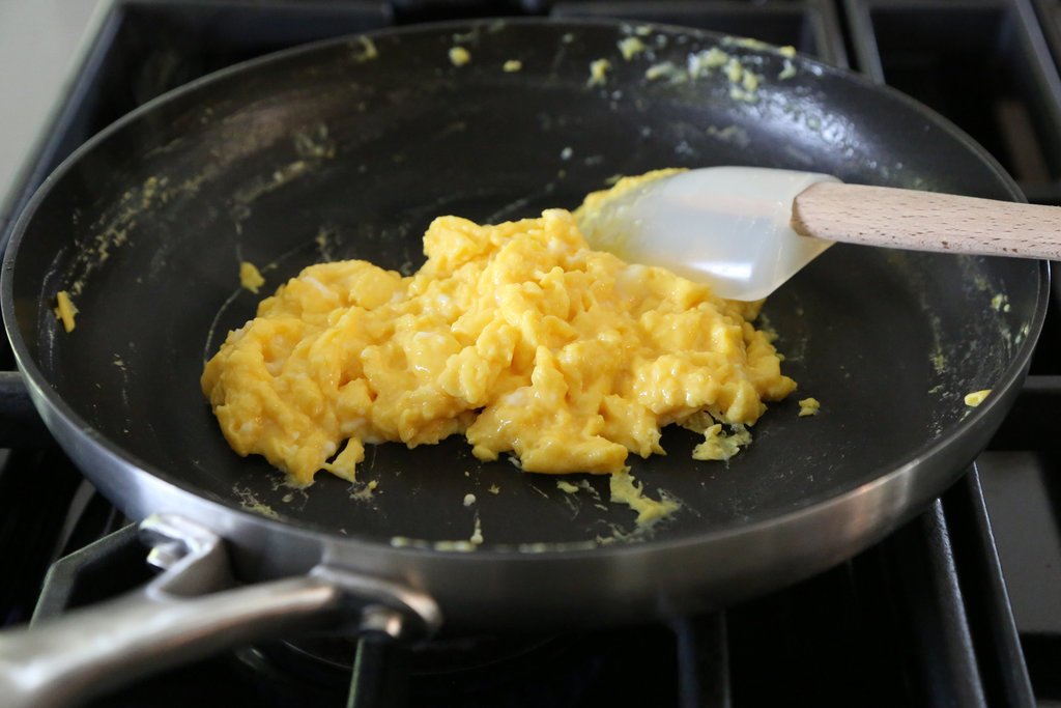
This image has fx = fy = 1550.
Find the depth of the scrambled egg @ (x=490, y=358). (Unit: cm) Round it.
Relative to the camera, the scrambled egg @ (x=490, y=358) sits at a depth of 42 centimetres.
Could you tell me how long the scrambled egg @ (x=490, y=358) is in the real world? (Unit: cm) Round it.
Based on the photo, the length of the scrambled egg @ (x=490, y=358) is estimated at 16 centimetres.
